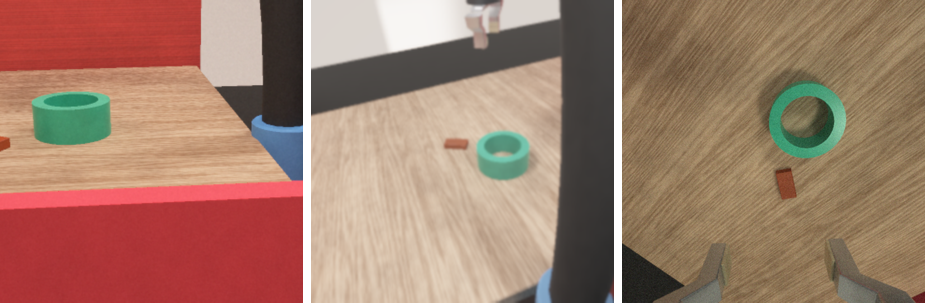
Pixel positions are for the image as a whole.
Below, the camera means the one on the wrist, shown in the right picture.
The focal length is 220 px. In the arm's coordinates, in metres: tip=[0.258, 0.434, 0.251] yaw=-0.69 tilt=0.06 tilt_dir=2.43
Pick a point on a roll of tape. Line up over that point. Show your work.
Roll of tape: at (817, 140)
Going straight down, the gripper lands at: (781, 146)
Error right in the picture ≈ 0.055 m
Error up in the picture ≈ 0.001 m
Picture right, in the arm's axes = (cos(yaw), sin(yaw)) = (cos(-0.69), sin(-0.69)) = (0.771, -0.637)
Picture up, in the arm's axes = (-sin(yaw), cos(yaw)) = (0.637, 0.771)
Move = error right × picture right + error up × picture up = 0.055 × (0.771, -0.637) + 0.001 × (0.637, 0.771) = (0.043, -0.034) m
Target = tip + move = (0.258, 0.434) + (0.043, -0.034) = (0.301, 0.400) m
Distance to move = √(0.043² + (-0.034)²) = 0.055 m
Lined up before the move (within 0.02 m)? 0.055 ≥ 0.02, so no
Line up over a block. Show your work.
Block: at (786, 184)
Going straight down, the gripper lands at: (781, 146)
Error right in the picture ≈ 0.006 m
Error up in the picture ≈ -0.084 m
Picture right, in the arm's axes = (cos(yaw), sin(yaw)) = (cos(-0.69), sin(-0.69)) = (0.771, -0.637)
Picture up, in the arm's axes = (-sin(yaw), cos(yaw)) = (0.637, 0.771)
Move = error right × picture right + error up × picture up = 0.006 × (0.771, -0.637) + (-0.084) × (0.637, 0.771) = (-0.049, -0.069) m
Target = tip + move = (0.258, 0.434) + (-0.049, -0.069) = (0.209, 0.365) m
Distance to move = √((-0.049)² + (-0.069)²) = 0.085 m
Lined up before the move (within 0.02 m)? 0.085 ≥ 0.02, so no
